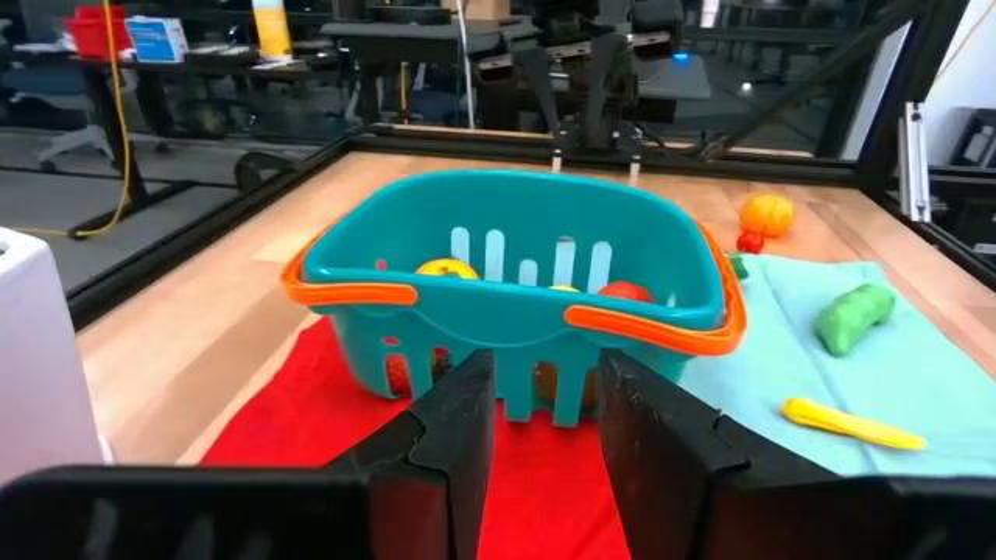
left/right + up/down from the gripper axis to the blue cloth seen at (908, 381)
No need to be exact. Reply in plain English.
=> It's 26 cm to the right and 12 cm down.
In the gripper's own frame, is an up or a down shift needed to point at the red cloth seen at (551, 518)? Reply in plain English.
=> For pointing at the red cloth seen at (551, 518), the required vertical shift in the end effector's frame is down.
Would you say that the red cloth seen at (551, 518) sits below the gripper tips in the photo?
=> Yes.
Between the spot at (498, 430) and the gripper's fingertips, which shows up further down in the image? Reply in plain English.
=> In the image, the spot at (498, 430) appears further down.
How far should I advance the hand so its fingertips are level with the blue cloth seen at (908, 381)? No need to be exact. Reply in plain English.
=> About 20 cm, forward only.
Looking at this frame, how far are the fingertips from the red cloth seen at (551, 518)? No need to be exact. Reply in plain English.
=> Distance is 16 cm.
